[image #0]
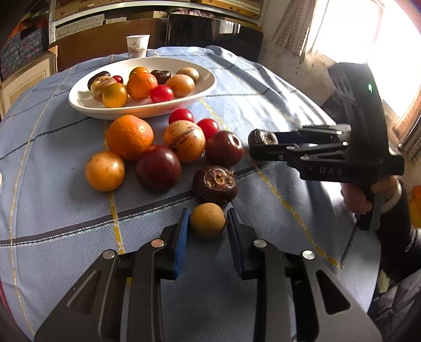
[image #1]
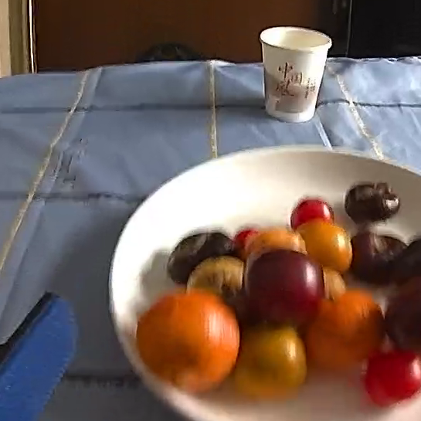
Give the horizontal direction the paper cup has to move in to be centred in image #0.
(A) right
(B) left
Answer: A
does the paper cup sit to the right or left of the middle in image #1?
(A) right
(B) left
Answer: A
